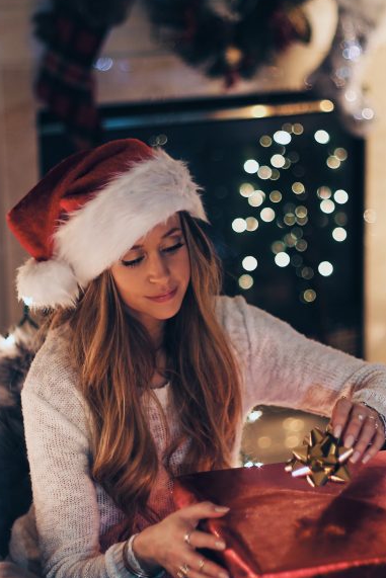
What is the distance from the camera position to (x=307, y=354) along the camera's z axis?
201 cm

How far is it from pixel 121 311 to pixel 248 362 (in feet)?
0.94

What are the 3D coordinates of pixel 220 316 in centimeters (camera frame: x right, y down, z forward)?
(5, 5, 204)

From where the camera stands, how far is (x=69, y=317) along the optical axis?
191 centimetres

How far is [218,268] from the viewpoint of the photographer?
78.8 inches

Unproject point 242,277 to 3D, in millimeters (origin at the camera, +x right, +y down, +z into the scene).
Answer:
(184, -41, 4293)

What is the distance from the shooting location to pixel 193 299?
195 centimetres

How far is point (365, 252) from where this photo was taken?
4.54 meters

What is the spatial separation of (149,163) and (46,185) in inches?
7.1

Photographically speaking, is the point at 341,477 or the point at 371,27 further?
the point at 371,27

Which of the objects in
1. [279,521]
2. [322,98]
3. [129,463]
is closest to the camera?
[279,521]

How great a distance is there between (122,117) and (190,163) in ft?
1.00

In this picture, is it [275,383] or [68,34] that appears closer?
[275,383]

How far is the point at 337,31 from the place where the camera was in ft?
12.9

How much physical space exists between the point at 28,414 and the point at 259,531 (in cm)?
54

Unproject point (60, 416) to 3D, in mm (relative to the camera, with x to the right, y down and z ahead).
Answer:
(-202, 195, 1791)

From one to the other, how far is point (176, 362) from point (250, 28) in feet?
7.02

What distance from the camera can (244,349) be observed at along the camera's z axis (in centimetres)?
204

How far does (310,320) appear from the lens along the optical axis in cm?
450

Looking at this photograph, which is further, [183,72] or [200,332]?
[183,72]

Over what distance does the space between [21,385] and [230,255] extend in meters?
0.44

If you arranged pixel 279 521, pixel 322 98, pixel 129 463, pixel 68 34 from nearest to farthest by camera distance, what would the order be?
pixel 279 521, pixel 129 463, pixel 68 34, pixel 322 98

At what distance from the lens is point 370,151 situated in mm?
4482
